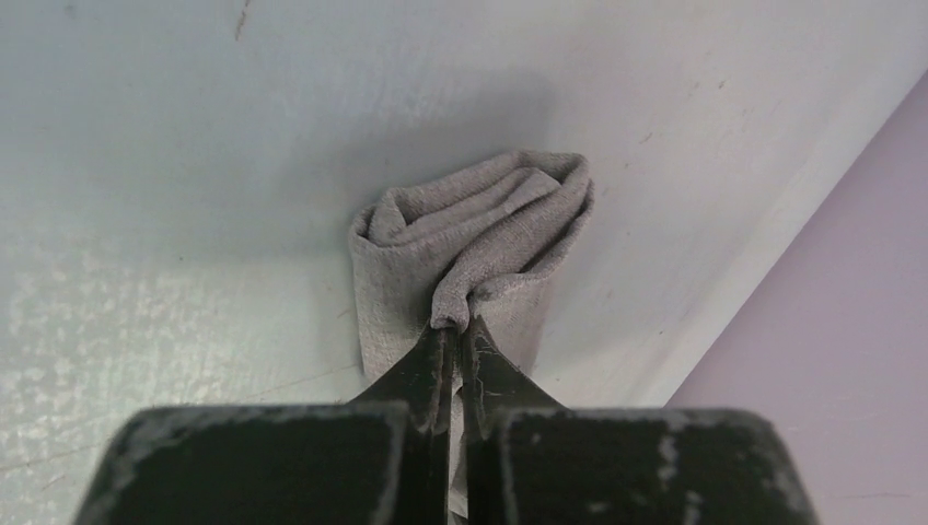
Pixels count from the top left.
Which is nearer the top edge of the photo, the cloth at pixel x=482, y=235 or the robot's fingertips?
The cloth at pixel x=482, y=235
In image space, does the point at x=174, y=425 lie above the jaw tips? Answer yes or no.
No
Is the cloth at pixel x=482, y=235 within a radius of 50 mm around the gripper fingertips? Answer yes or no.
Yes
